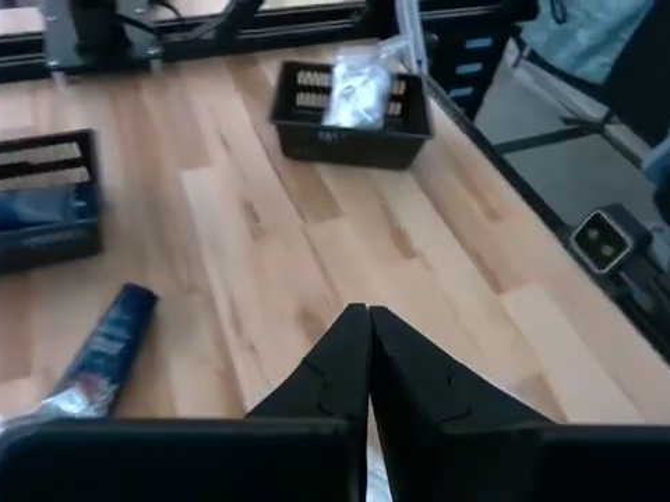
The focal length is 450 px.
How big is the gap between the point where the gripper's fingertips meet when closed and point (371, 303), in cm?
26.0

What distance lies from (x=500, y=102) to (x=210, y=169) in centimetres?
211.2

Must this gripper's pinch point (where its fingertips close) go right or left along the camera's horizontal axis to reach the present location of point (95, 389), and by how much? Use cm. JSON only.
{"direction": "left", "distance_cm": 16.3}

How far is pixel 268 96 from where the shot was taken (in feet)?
1.753

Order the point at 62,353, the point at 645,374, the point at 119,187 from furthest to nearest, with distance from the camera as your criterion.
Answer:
the point at 119,187 > the point at 645,374 > the point at 62,353

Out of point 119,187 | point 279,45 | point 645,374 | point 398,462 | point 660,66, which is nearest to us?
point 398,462

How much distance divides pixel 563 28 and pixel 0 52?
241.8 cm

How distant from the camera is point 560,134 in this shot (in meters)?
2.106

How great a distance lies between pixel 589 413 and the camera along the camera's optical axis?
327 millimetres

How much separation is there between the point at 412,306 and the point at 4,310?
0.313 meters

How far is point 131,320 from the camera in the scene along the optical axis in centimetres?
31.1

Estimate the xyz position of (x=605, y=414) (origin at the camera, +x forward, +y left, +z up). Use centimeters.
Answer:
(32.7, -19.5, -11.8)

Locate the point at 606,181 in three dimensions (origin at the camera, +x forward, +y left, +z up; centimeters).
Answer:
(192.6, -114.5, 29.1)

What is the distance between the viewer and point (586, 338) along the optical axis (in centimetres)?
36.7

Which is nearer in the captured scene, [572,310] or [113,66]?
[572,310]

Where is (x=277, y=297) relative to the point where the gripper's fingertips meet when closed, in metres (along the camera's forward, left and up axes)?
(0.252, 0.054, -0.017)

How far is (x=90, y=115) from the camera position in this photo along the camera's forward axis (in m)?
0.481

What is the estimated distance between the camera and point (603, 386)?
0.340m

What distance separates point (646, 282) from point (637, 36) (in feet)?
7.198

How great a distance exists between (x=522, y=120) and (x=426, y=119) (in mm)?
1938

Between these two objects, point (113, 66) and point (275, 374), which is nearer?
point (275, 374)

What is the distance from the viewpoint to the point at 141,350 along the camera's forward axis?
12.65 inches

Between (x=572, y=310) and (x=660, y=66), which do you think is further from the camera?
(x=660, y=66)

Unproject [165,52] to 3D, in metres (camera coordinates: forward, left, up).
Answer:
(0.552, 0.210, 0.245)

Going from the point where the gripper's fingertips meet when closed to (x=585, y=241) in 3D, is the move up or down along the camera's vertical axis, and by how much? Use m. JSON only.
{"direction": "up", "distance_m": 0.028}

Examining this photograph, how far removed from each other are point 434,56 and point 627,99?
1937mm

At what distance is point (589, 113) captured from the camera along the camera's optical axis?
2.264 metres
